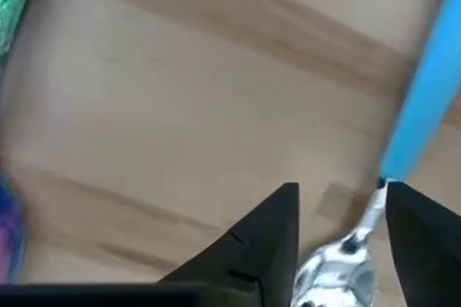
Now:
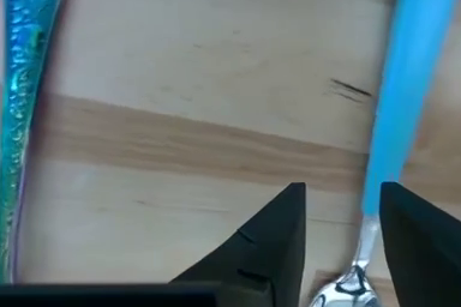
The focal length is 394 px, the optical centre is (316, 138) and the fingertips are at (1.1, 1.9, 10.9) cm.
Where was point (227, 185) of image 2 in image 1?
[255, 59]
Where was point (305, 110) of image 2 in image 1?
out of view
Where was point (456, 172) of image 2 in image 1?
out of view
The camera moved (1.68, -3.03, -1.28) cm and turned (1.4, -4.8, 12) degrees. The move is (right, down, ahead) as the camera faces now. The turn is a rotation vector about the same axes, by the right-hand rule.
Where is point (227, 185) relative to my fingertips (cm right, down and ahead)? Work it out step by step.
Match in image 1: (255, 59)
Lens distortion: small
With the camera's turn undone = (255, 59) rotated by (-1.4, 4.8, -12) degrees = (275, 80)
Disparity in y = 80 - 185 = -105 px
Pixels from centre = 80 - 138 = -58 px
Depth = (focal length * move down - pixels from centre * move ahead) / disparity = (394 * (-3.03) - (-58) * (-1.28)) / (-105) = (-1193.82 - 74.24) / (-105) = -1268.06 / (-105) = 12.1 cm
Right of the camera = (x - centre x) * depth / focal length = (227 - 316) * 12.1 / 394 = -2.7 cm
Down from the camera = (y - centre y) * depth / focal length = (185 - 138) * 12.1 / 394 = 1.4 cm
From the fingertips = (right, down, depth) - fingertips = (-2.7, 1.4, 12.1) - (1.1, 1.9, 10.9) = (-3.8, -0.5, 1.2) cm
Between the fingers? maybe
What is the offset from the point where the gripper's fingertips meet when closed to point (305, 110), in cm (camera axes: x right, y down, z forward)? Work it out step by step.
Match in image 1: out of view, so can't triangulate
Depth ~ 11.7 cm
Right of the camera = (x - centre x) * depth / focal length = (305 - 316) * 11.7 / 394 = -0.3 cm
Down from the camera = (y - centre y) * depth / focal length = (110 - 138) * 11.7 / 394 = -0.8 cm
From the fingertips = (right, down, depth) - fingertips = (-0.3, -0.8, 11.7) - (1.1, 1.9, 10.9) = (-1.4, -2.7, 0.8) cm
Between the fingers? no
